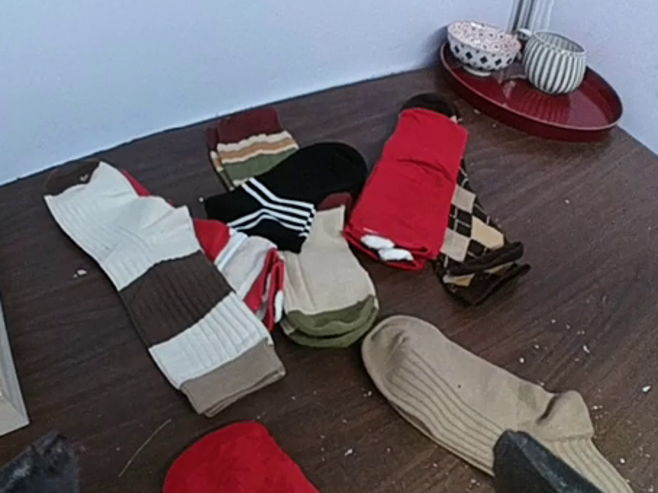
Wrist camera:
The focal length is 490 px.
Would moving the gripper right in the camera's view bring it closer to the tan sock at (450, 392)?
Yes.
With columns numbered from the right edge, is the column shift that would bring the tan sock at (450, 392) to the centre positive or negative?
Positive.
